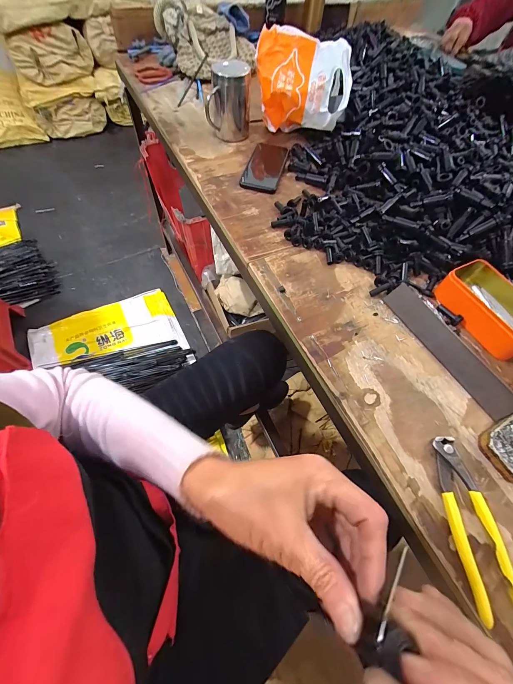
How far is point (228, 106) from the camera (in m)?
0.581
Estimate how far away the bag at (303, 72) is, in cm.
62.7
